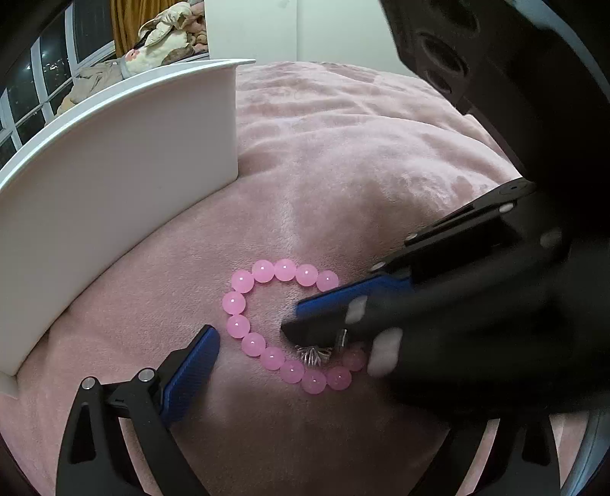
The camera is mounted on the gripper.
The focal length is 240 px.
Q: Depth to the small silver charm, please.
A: 10.0 centimetres
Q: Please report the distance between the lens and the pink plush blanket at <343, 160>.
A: 16.3 centimetres
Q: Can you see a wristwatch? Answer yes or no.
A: no
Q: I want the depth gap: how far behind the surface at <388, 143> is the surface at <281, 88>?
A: 8.0 centimetres
